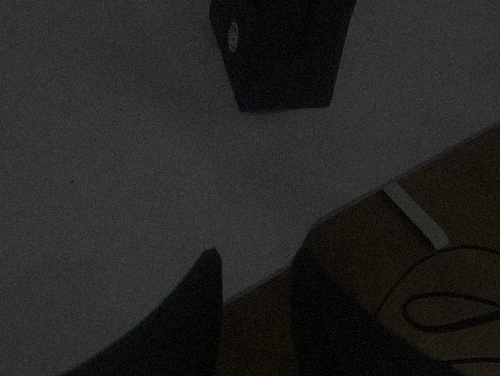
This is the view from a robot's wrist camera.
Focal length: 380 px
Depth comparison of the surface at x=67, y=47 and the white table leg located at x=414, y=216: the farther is the white table leg located at x=414, y=216.
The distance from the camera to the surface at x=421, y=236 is 45.6 inches.
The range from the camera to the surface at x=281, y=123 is 19.1 inches.
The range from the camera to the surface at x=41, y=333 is 13.2 inches.
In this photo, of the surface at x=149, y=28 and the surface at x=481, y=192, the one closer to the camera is the surface at x=149, y=28.
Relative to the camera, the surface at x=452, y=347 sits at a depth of 39.7 inches.
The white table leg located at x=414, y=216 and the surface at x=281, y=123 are 31.9 inches apart.
